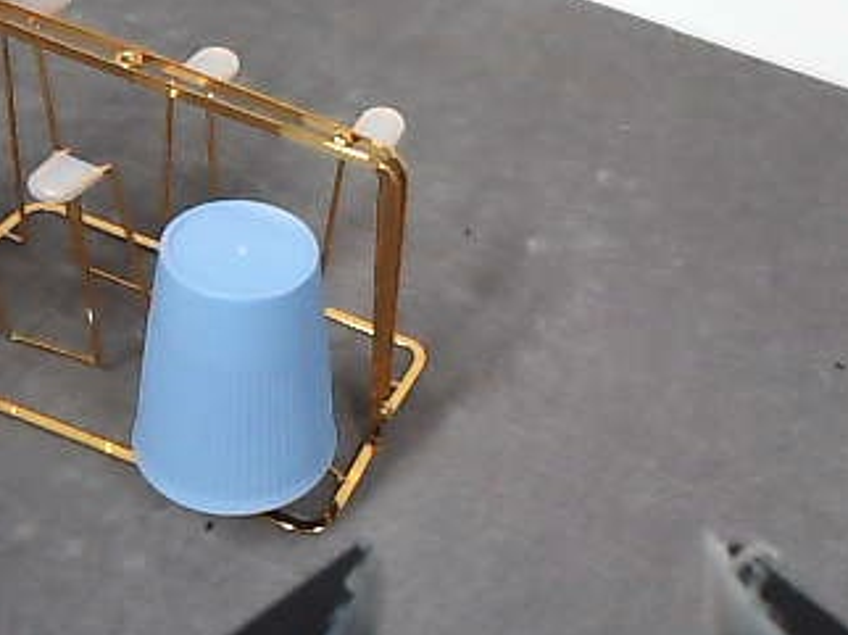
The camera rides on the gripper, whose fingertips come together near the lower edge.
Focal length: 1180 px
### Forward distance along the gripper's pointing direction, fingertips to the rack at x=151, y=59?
About 354 mm

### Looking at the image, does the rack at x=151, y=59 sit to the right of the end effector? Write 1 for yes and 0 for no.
0

